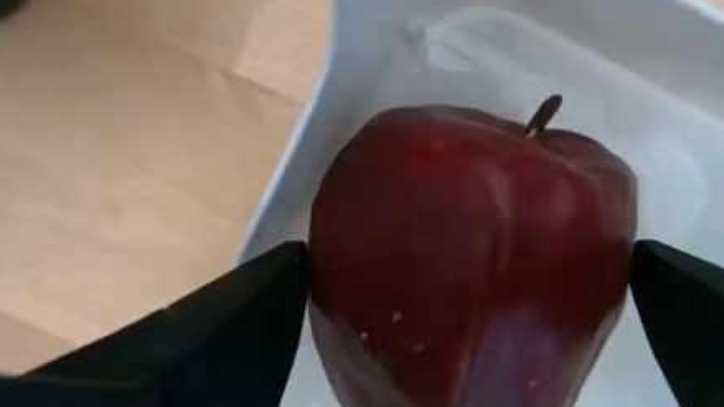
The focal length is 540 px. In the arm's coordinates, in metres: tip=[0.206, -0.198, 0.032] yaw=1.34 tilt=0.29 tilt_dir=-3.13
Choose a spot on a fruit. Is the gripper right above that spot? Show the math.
Fruit: at (474, 211)
Spot straight below the gripper: (466, 271)
Error right in the picture ≈ 0.001 m
Error up in the picture ≈ 0.016 m
Picture right, in the arm's axes = (cos(yaw), sin(yaw)) = (cos(1.34), sin(1.34)) = (0.229, 0.973)
Picture up, in the arm's axes = (-sin(yaw), cos(yaw)) = (-0.973, 0.229)
Move = error right × picture right + error up × picture up = 0.001 × (0.229, 0.973) + 0.016 × (-0.973, 0.229) = (-0.015, 0.005) m
New position = tip + move = (0.206, -0.198) + (-0.015, 0.005) = (0.191, -0.193) m
Length of the move = √((-0.015)² + 0.005²) = 0.016 m
Lined up (within 0.02 m)? 0.016 < 0.02, so yes
